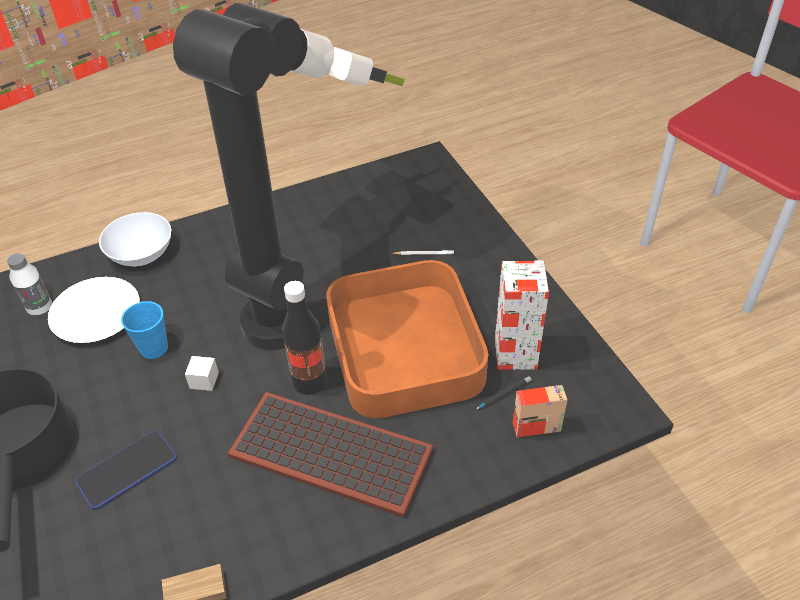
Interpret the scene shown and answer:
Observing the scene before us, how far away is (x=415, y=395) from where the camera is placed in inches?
53.53

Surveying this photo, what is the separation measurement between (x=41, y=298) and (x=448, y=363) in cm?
75.9

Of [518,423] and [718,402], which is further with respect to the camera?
[718,402]

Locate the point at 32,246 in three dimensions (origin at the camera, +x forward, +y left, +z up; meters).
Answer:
(2.740, 1.205, 0.175)

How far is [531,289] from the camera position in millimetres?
1305

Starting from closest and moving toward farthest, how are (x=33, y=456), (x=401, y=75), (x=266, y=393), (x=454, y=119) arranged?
(x=33, y=456)
(x=266, y=393)
(x=454, y=119)
(x=401, y=75)

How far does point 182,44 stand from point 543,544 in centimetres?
141.8

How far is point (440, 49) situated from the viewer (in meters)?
3.514

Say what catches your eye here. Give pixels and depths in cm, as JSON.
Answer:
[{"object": "plate", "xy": [91, 309], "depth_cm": 156.1}, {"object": "box", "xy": [539, 410], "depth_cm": 130.2}]

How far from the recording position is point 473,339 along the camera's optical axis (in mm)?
1454

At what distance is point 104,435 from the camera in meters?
1.372

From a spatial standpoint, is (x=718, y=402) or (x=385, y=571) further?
(x=718, y=402)

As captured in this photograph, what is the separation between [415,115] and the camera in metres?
3.193

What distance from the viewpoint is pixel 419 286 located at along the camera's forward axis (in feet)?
5.178

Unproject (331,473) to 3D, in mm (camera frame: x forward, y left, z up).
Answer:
(1293, 106, -268)

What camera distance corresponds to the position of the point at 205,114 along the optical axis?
10.600 ft

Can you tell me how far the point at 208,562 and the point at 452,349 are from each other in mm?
540

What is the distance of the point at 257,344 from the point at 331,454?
10.81 inches
